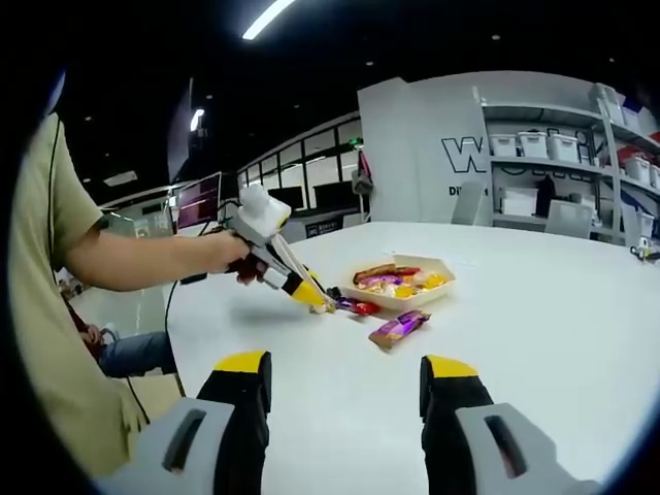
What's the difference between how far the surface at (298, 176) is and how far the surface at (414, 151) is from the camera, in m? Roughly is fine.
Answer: 1.9
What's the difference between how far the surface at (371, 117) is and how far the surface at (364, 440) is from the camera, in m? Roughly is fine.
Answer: 2.4
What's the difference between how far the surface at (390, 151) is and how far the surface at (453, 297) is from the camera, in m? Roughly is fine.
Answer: 2.3
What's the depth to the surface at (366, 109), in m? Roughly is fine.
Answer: 2.6
